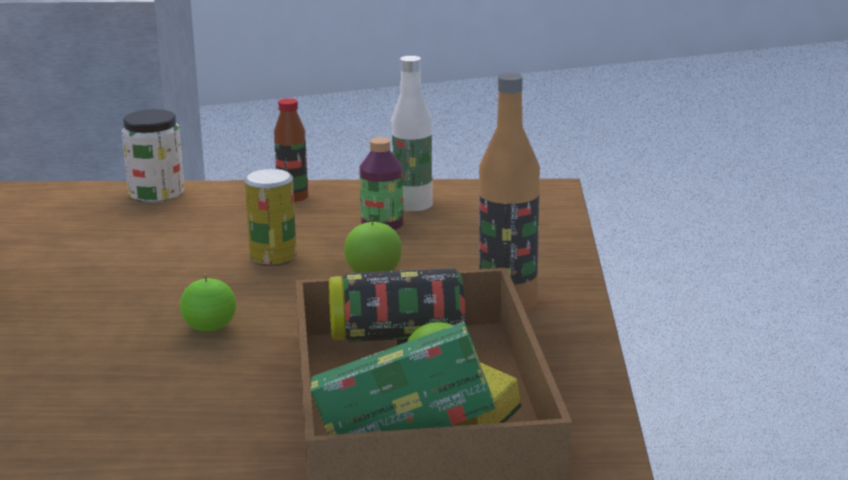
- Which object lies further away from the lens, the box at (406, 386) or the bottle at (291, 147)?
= bottle
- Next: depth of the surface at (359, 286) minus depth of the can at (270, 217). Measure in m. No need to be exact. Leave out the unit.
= -0.3
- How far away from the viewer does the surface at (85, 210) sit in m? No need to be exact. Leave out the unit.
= 2.1
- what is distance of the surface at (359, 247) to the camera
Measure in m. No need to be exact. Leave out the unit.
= 1.8
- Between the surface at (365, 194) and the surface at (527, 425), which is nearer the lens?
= surface at (527, 425)
